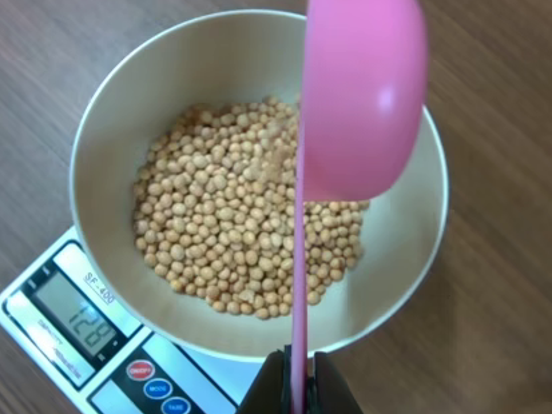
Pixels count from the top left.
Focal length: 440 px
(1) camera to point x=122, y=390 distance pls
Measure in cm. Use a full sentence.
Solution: Point x=122, y=390 sits 24.2 cm from the camera.
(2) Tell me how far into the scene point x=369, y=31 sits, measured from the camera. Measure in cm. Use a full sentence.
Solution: Seen from the camera, point x=369, y=31 lies at a depth of 11.4 cm.
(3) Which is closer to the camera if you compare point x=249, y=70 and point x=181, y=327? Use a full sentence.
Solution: Weighing point x=249, y=70 against point x=181, y=327 for camera distance, the nearer is point x=181, y=327.
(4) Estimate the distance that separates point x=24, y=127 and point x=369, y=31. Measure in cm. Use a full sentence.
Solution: Between point x=24, y=127 and point x=369, y=31, the distance is 27.1 cm.
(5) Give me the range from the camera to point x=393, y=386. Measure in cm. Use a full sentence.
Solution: The distance between the camera and point x=393, y=386 comes out to 26.7 cm.
